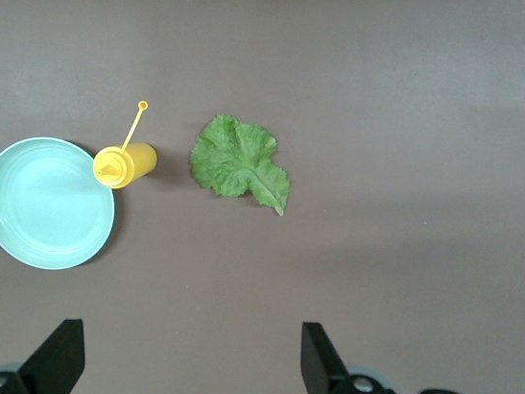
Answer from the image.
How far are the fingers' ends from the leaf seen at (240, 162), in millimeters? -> 398 mm
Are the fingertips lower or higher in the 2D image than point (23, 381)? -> higher
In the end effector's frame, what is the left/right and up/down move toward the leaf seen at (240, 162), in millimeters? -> right 44 mm and up 61 mm
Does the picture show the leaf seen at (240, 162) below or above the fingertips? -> above
